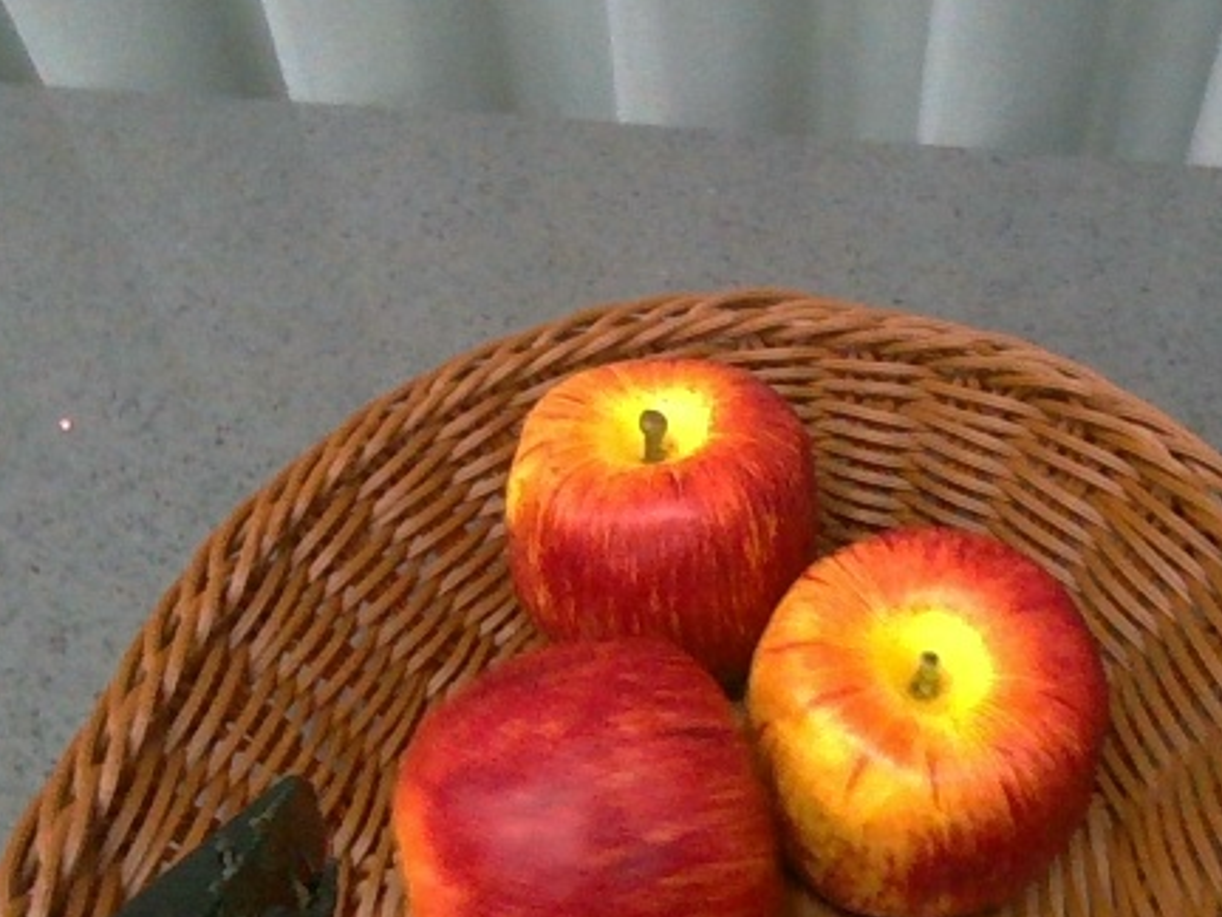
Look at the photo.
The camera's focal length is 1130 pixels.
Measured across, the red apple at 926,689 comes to 6 centimetres.
